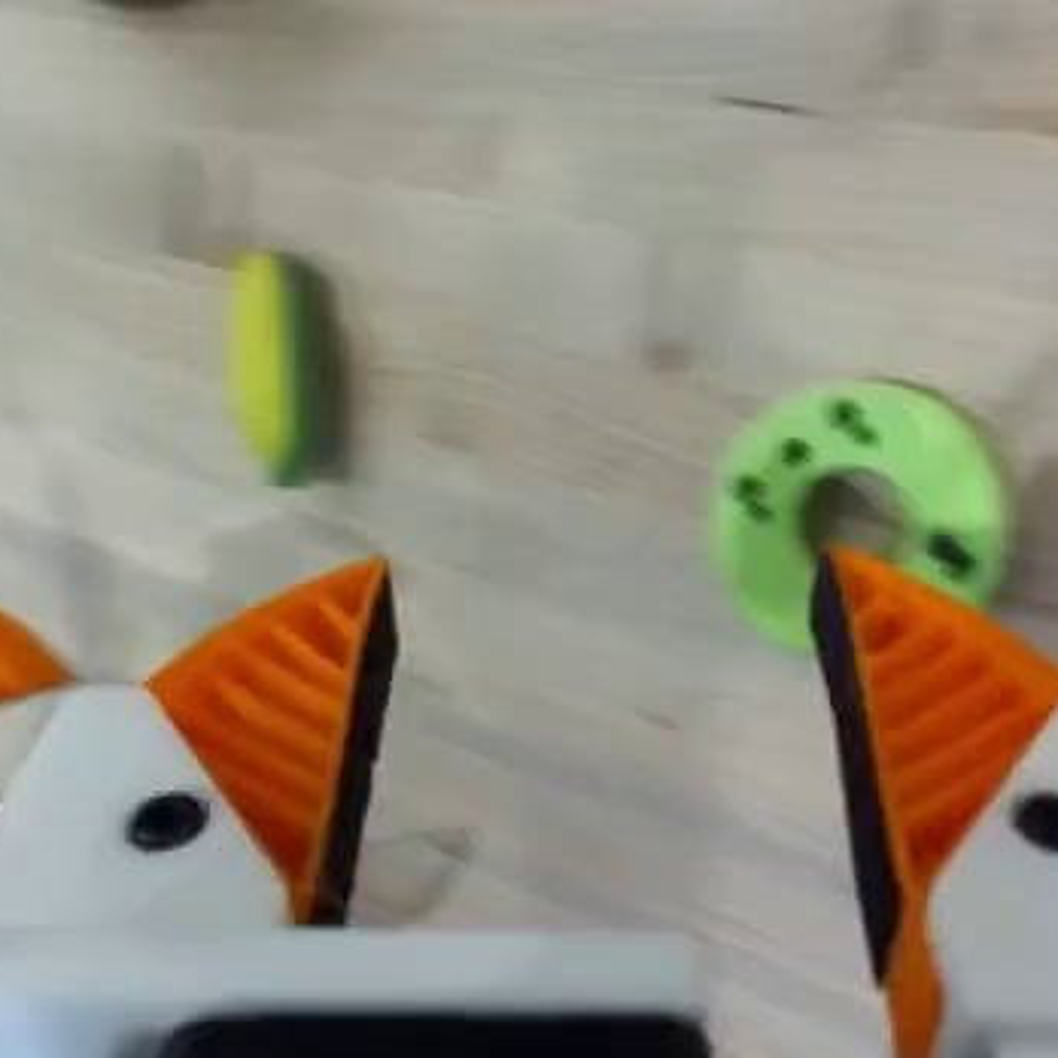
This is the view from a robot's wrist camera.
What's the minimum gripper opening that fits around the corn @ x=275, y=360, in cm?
roughly 4.1 cm
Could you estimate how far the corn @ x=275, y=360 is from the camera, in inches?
roughly 16.6 in
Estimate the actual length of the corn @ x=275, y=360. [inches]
roughly 3.5 in
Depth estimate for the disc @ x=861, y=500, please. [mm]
roughly 355 mm
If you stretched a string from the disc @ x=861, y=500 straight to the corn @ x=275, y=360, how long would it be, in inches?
roughly 8.8 in
